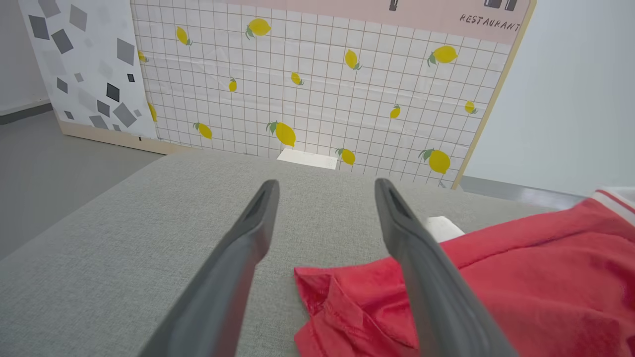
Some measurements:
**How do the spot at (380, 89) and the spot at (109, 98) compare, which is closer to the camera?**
The spot at (380, 89).

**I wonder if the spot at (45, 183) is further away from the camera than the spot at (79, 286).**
Yes.

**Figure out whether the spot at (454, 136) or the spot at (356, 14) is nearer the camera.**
The spot at (356, 14).

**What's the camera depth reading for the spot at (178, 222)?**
285 mm.

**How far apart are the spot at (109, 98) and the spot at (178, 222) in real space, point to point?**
1087 mm.

